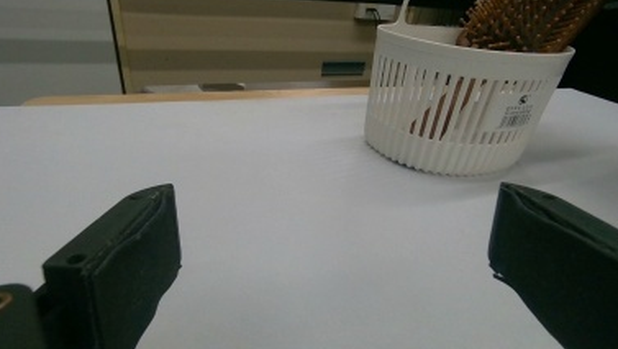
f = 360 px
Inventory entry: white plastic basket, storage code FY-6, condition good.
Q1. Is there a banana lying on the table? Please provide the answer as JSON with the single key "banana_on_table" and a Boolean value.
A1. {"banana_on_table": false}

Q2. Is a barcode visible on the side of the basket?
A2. Yes, a barcode is visible on the side of the basket.

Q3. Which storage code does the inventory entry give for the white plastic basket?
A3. The inventory entry gives the storage code FY-6.

Q4. Depth to the spot at pixel (294, 195), please.
A4. 25.1 cm.

Q5. Compare the small label located at (518, 113) with the spot at pixel (336, 330): which one is closer to the camera?
A5. The spot at pixel (336, 330).

Q6. Tell me the distance from the camera to the smooth matt counter located at (259, 195).
A6. 24.7 cm.

Q7. what depth is the slatted white plastic basket located at (464, 105) at
A7. 26.5 cm.

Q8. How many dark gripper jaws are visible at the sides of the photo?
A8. Two dark gripper jaws are visible.

